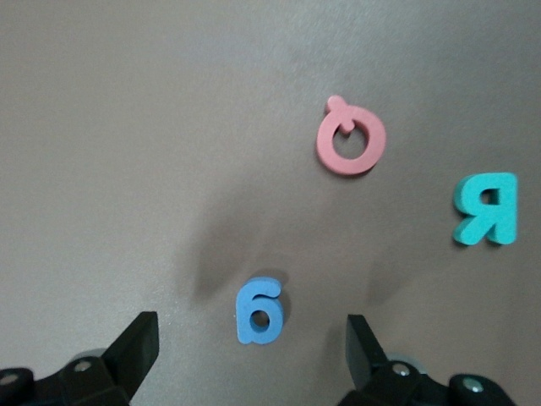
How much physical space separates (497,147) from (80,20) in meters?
0.222

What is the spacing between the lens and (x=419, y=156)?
0.163 metres

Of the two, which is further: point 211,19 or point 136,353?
point 211,19

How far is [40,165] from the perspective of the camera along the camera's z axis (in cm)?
17.6

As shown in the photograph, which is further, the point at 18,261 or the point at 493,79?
the point at 18,261

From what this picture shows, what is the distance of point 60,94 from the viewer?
0.172m

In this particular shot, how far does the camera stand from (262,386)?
0.576 feet

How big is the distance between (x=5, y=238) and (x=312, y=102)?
18.2 cm

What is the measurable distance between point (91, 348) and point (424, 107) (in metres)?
0.218

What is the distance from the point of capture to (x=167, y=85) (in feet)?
0.553

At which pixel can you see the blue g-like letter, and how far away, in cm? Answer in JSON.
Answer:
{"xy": [258, 311], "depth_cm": 17.2}

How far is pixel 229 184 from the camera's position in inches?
6.69

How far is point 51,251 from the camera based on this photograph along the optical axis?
0.178 m

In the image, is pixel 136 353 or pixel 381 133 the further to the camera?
pixel 381 133

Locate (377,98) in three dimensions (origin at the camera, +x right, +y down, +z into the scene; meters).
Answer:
(0.052, -0.054, 0.162)

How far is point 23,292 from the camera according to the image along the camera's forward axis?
180mm

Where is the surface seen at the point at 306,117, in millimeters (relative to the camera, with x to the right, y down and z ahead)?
(17, -45, 165)

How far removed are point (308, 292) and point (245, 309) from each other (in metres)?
0.033
